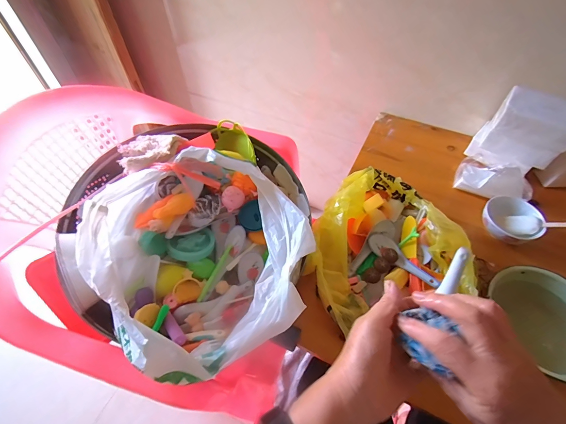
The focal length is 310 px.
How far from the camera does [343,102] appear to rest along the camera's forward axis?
936 mm

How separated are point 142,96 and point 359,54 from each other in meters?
0.554

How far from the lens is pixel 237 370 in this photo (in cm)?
57.9

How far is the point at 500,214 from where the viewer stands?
0.614m

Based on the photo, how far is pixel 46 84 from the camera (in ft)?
3.592

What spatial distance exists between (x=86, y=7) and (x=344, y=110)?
0.827m

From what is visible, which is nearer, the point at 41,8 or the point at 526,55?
the point at 526,55

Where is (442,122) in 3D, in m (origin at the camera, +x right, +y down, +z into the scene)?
(0.426, -0.238, 0.819)

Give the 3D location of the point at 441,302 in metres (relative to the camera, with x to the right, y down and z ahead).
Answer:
(0.146, 0.083, 0.282)

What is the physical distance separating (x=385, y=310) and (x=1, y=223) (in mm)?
559

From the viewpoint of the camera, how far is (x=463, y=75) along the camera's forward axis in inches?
28.02

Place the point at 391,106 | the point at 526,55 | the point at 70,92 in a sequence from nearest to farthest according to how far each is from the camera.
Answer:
the point at 70,92
the point at 526,55
the point at 391,106

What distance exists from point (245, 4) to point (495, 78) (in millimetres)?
663

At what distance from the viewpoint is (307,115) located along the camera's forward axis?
102.4cm

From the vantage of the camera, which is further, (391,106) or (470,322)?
(391,106)

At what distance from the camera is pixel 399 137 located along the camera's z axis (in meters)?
0.811

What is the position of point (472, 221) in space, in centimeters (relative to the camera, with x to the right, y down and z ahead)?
(39.9, 2.1, 64.5)

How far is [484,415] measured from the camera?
0.837ft

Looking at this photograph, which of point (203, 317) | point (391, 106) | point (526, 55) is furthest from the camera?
point (391, 106)

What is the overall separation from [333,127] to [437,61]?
1.164ft

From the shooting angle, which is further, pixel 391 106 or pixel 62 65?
pixel 62 65

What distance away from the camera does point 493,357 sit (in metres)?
0.255

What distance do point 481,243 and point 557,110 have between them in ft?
0.911
